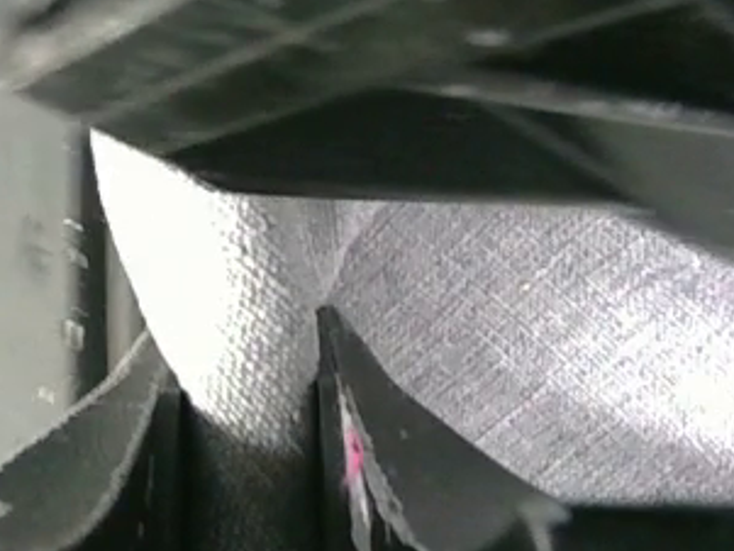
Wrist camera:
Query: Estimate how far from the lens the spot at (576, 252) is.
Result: 5.8 inches
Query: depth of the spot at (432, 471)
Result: 3.3 inches
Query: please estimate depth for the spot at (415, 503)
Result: 3.0 inches
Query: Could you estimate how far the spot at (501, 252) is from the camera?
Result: 5.9 inches
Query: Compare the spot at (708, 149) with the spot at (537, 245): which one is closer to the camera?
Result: The spot at (708, 149)
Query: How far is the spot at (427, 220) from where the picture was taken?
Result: 5.9 inches
